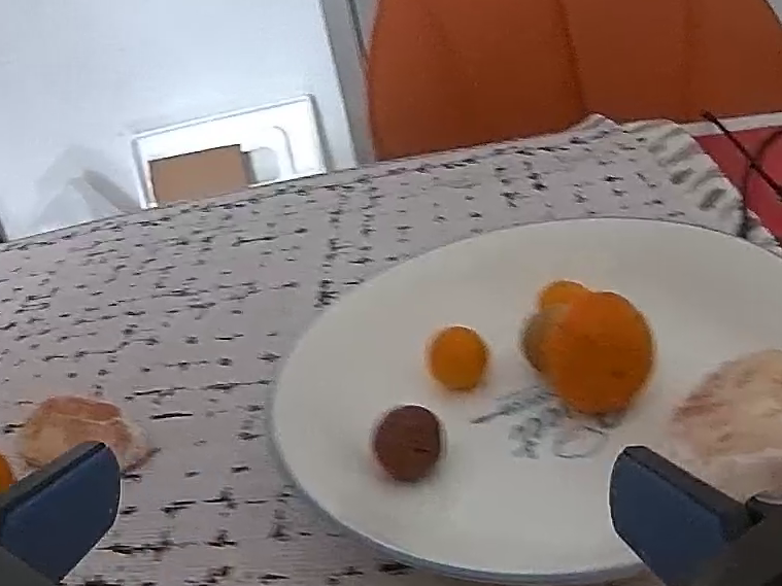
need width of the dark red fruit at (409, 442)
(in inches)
Looks like 1.0 inches.
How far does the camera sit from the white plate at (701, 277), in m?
0.298 meters.
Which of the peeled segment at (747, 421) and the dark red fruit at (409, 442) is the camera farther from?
The dark red fruit is farther.
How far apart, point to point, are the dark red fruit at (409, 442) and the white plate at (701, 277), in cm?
They're about 14.2 centimeters apart.
